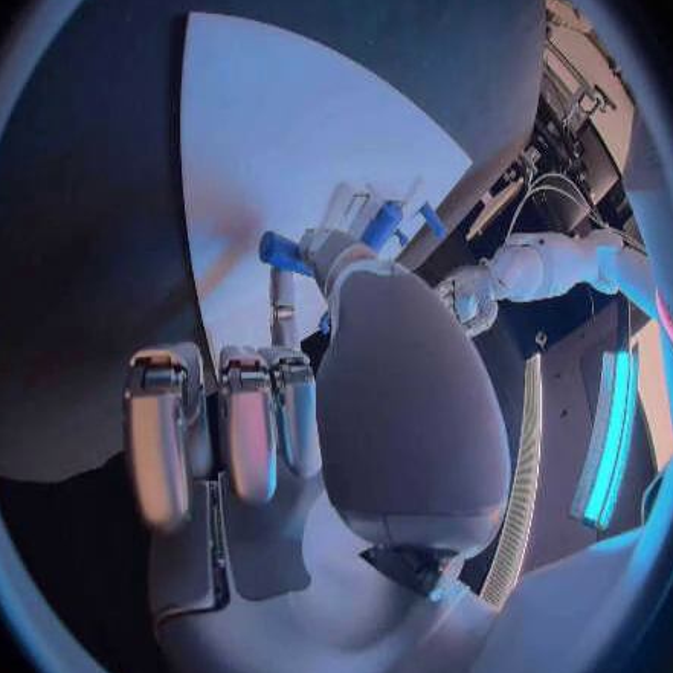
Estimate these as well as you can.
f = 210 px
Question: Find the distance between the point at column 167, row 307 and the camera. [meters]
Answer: 0.114 meters

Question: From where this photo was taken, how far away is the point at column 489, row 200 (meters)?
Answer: 1.085 meters

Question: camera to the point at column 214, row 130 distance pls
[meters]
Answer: 0.058 meters

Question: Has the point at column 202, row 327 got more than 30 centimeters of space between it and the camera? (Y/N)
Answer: N

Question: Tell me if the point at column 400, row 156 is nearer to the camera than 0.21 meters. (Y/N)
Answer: Y

